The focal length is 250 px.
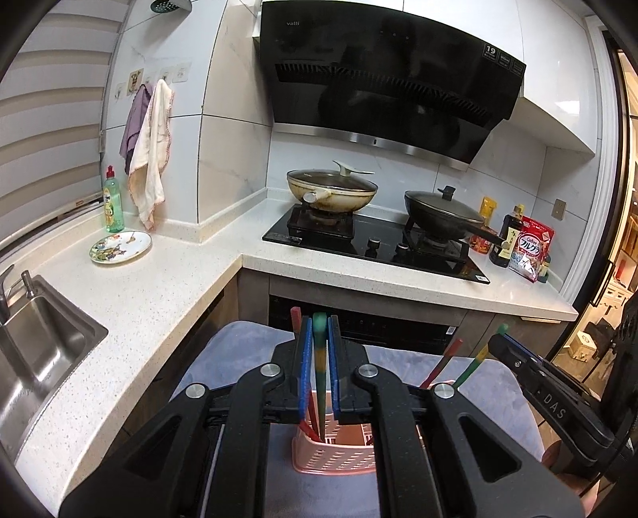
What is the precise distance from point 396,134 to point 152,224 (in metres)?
0.952

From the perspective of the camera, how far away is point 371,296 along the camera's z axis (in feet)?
2.100

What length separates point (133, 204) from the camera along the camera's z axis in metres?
0.611

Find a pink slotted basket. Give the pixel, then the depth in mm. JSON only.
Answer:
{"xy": [335, 458], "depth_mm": 197}

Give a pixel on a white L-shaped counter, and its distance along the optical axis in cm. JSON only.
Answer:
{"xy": [168, 287], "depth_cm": 44.3}

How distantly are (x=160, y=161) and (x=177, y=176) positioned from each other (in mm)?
71

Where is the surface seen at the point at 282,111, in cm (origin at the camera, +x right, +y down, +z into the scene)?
(-15.8, -61.3, 88.6)

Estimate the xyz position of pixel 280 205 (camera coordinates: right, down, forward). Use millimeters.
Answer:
(-176, -239, 1071)

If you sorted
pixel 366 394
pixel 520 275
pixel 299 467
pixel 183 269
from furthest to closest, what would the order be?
pixel 520 275 > pixel 183 269 > pixel 299 467 > pixel 366 394

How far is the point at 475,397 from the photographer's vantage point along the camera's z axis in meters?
0.362

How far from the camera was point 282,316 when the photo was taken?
2.386 ft

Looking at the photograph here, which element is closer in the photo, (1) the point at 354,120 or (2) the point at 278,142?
(1) the point at 354,120

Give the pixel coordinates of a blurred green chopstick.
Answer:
(319, 359)

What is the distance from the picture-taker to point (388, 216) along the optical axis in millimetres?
1105

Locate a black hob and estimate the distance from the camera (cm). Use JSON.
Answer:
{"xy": [375, 247], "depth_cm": 73.7}

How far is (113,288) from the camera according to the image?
39.1 cm

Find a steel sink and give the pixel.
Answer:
(44, 343)

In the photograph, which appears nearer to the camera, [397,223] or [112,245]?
[112,245]

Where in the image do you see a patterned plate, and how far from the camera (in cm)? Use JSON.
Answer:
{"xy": [120, 247], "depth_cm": 51.9}

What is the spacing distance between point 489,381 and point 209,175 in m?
0.885

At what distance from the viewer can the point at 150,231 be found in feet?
2.064

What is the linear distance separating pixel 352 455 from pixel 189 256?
56.8 centimetres

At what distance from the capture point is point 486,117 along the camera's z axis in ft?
2.116
